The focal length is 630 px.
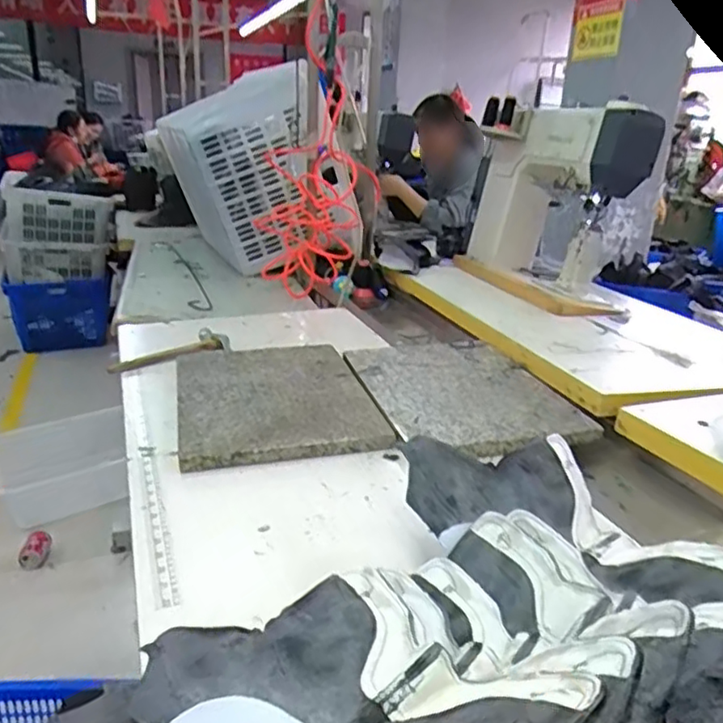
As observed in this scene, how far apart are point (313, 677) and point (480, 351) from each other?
839 millimetres

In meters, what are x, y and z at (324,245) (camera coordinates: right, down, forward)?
(-0.103, -0.326, 1.764)

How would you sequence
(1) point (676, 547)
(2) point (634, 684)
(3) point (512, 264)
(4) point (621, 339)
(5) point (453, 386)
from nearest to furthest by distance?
(2) point (634, 684) → (1) point (676, 547) → (5) point (453, 386) → (4) point (621, 339) → (3) point (512, 264)

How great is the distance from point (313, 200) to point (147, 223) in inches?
43.76

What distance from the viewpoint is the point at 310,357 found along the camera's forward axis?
1.163 metres

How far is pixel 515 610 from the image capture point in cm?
50.2

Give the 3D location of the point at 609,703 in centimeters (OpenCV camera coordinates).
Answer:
(13.9, 19.3, 35.3)

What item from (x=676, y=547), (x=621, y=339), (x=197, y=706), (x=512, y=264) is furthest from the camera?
(x=512, y=264)

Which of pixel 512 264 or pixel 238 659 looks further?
pixel 512 264

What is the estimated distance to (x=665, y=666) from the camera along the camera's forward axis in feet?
1.201

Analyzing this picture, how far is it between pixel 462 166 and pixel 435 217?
0.671ft

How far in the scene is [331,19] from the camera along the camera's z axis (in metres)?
1.643

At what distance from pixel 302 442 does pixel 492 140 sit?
1.205 metres

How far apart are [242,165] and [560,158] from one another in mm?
860

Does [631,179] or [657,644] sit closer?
[657,644]

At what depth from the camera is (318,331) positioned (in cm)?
136.8

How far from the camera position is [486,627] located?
48.1 centimetres

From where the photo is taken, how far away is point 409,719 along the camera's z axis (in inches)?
15.43

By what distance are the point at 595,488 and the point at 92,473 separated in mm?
1486

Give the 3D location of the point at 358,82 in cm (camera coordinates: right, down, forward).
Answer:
(-0.8, -79.5, 179.2)

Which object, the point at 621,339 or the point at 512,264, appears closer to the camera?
the point at 621,339

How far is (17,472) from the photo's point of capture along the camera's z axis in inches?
69.77

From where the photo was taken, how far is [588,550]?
591 mm
